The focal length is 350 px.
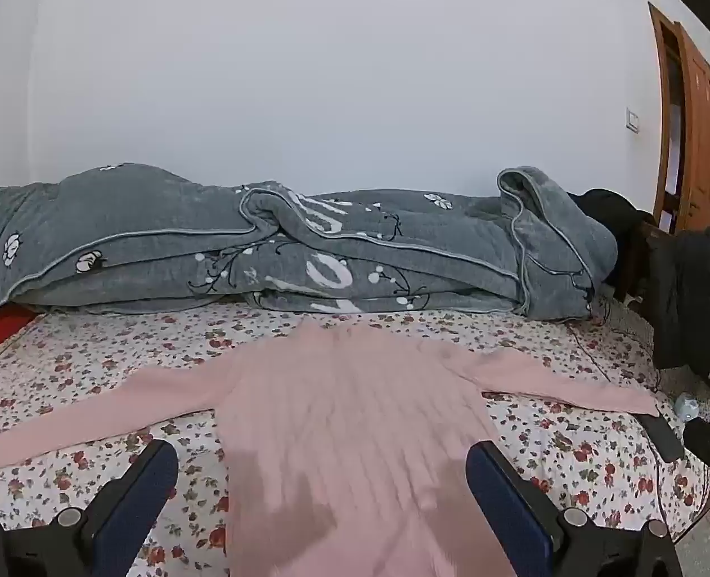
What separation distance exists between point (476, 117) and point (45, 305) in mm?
1285

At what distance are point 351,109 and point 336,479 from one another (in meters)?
0.909

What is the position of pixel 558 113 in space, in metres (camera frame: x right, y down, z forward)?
(0.714, -0.637, 0.948)

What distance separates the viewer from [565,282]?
0.709 m

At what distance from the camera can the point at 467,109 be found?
92.5 centimetres

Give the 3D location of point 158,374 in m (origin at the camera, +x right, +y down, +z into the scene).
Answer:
(-0.299, 0.123, 0.456)

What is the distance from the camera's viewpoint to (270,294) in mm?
703

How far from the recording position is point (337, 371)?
0.507 m

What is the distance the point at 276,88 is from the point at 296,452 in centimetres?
90.6

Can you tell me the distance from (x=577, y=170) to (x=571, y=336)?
0.718 metres

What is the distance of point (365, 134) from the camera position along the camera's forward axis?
0.924 meters

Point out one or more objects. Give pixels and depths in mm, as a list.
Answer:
- rumpled grey blanket (272, 246): 682 mm
- flowered bed sheet (62, 397): 378 mm
- pink ribbed sweater (345, 460): 346 mm

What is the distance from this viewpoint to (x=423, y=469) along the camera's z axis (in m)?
0.338

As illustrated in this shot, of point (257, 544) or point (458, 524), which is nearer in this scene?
point (257, 544)

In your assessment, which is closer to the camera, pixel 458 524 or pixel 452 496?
pixel 458 524

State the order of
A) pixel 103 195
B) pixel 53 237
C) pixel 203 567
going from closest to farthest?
pixel 203 567
pixel 53 237
pixel 103 195

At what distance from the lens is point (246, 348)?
54.5 centimetres

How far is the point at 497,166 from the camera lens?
1.000 meters
